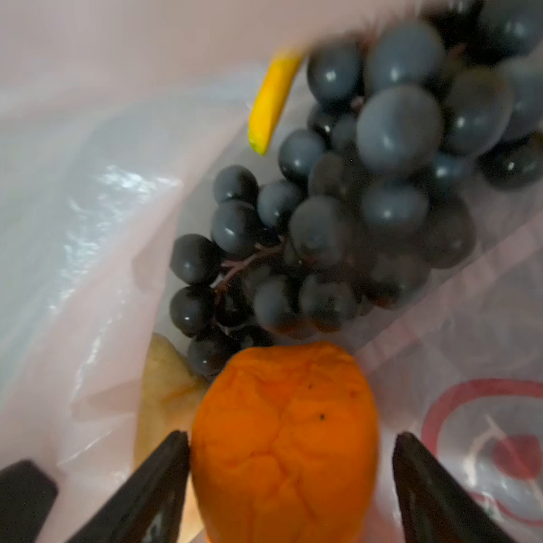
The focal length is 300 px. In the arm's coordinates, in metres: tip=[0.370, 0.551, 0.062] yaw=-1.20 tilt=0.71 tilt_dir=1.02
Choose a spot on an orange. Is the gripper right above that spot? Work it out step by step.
Orange: pixel (285, 395)
Spot straight below the gripper: (289, 445)
Offset right in the image ≈ 0.001 m
Offset up in the image ≈ 0.016 m
Image right, in the arm's axes = (cos(yaw), sin(yaw)) = (cos(-1.20), sin(-1.20)) = (0.362, -0.932)
Image up, in the arm's axes = (-sin(yaw), cos(yaw)) = (0.932, 0.362)
Move = offset right × image right + offset up × image up = 0.001 × (0.362, -0.932) + 0.016 × (0.932, 0.362) = (0.015, 0.005) m
New position = tip + move = (0.370, 0.551) + (0.015, 0.005) = (0.385, 0.556) m
Length of the move = √(0.015² + 0.005²) = 0.016 m
Lined up (within 0.02 m)? 0.016 < 0.02, so yes
